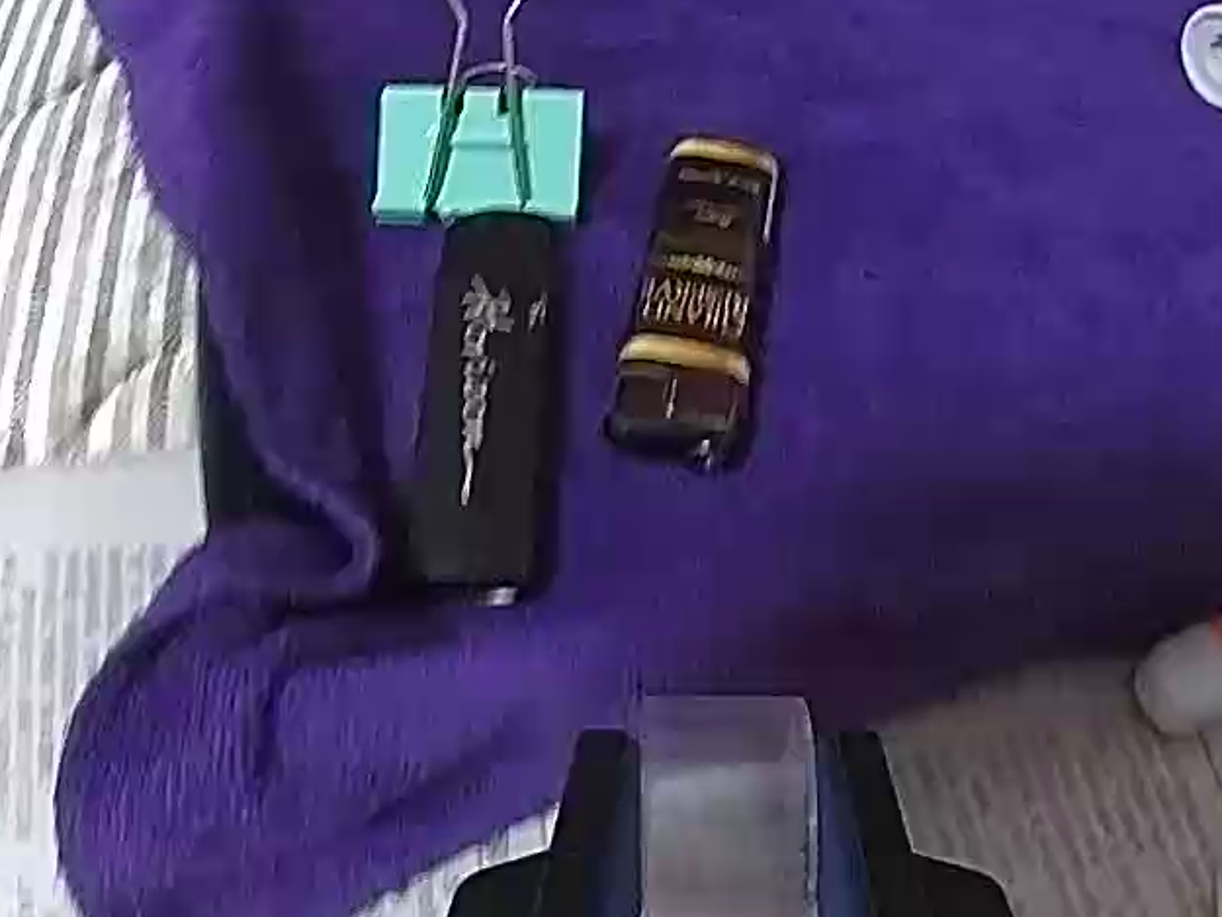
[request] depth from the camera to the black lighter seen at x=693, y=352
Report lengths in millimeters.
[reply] 212 millimeters
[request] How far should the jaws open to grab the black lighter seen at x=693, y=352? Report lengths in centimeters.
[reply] 2.3 centimeters
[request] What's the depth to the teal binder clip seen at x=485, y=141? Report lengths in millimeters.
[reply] 233 millimeters
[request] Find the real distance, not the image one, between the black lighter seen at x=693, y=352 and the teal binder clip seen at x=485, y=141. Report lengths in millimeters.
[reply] 65 millimeters
